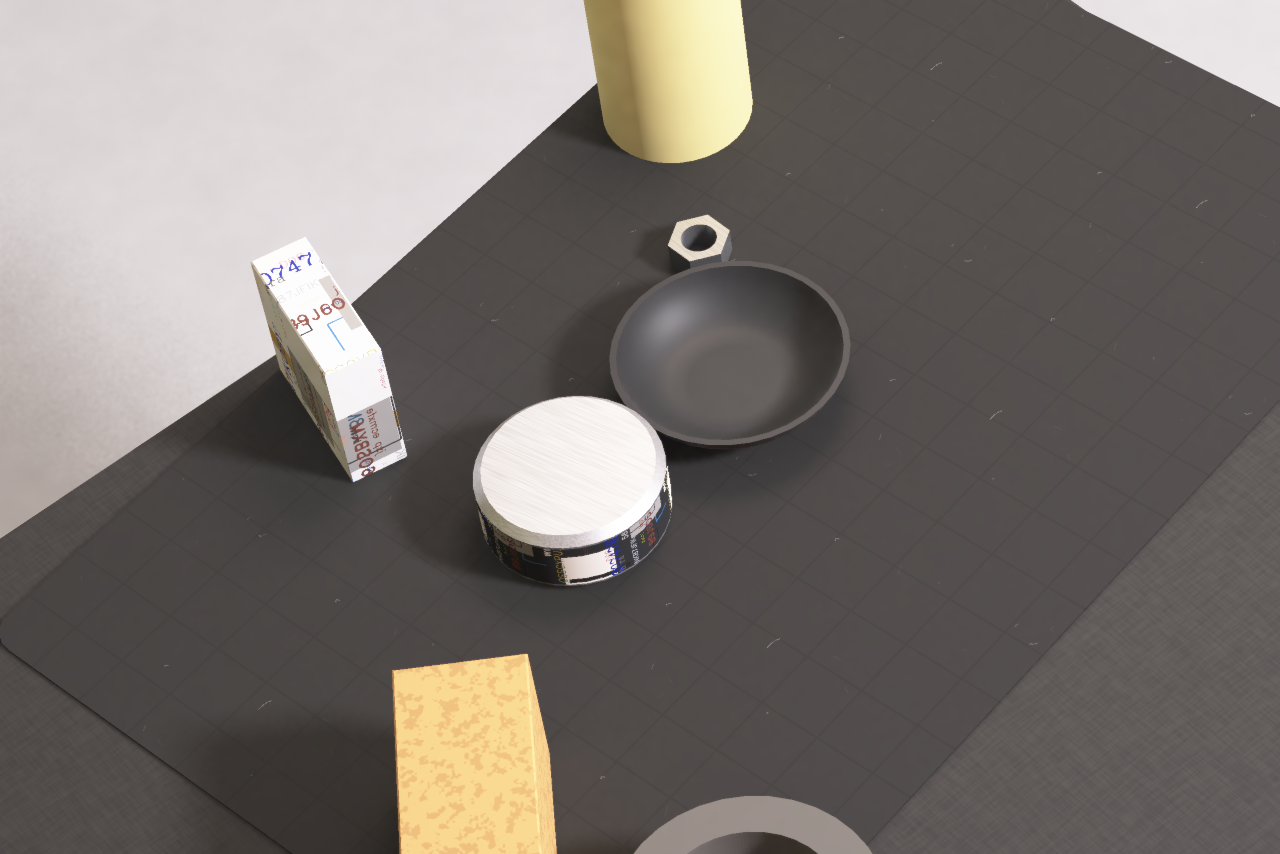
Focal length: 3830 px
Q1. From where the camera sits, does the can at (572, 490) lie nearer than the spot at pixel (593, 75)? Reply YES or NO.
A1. YES

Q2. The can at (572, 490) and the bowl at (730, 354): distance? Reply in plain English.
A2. Measured point to point, the can at (572, 490) and the bowl at (730, 354) are 0.12 m apart.

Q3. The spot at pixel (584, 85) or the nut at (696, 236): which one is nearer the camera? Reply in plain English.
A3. Of the spot at pixel (584, 85) and the nut at (696, 236), the shallower in depth is the nut at (696, 236).

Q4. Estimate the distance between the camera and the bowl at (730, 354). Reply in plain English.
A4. The picture puts the bowl at (730, 354) at a depth of 1.74 m.

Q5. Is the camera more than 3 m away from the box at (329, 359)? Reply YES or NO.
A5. NO

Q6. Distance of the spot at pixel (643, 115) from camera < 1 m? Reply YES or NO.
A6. NO

